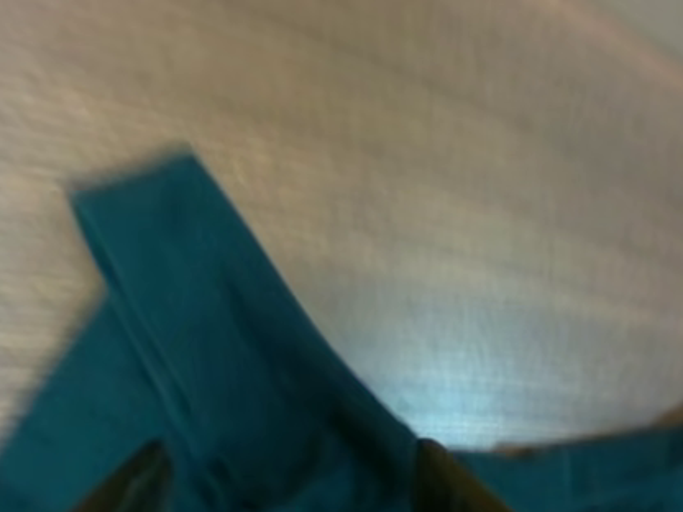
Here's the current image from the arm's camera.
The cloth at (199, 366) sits 8.0cm from the gripper's fingertips.
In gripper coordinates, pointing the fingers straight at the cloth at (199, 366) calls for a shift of 3.0cm left and 2.8cm down.
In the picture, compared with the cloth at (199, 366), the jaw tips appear lower.
